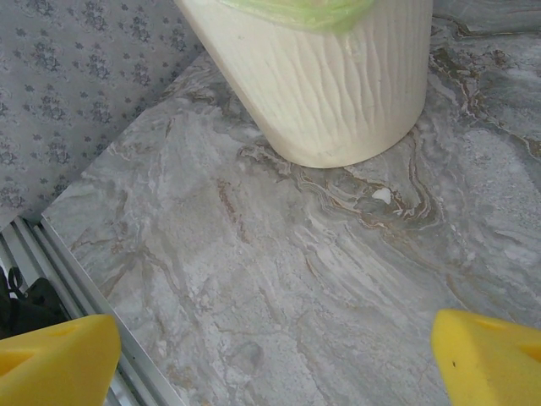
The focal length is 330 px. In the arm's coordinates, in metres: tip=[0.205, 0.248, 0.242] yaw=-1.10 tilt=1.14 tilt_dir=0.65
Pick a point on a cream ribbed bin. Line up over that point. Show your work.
Cream ribbed bin: pixel (338, 85)
Where the gripper would land: below the image
Offset right in the image ~ 0.030 m
Offset up in the image ~ 0.229 m
Image right, in the arm's axes = (cos(yaw), sin(yaw)) = (cos(-1.10), sin(-1.10)) = (0.454, -0.891)
Image up, in the arm's axes = (-sin(yaw), cos(yaw)) = (0.891, 0.454)
Move = offset right * image right + offset up * image up = 0.030 * (0.454, -0.891) + 0.229 * (0.891, 0.454) = (0.218, 0.077) m
New position = tip + move = (0.205, 0.248) + (0.218, 0.077) = (0.423, 0.325) m
Length of the move = sqrt(0.218**2 + 0.077**2) = 0.231 m
Lined up to begin with (within 0.02 m)? 0.231 >= 0.02, so no
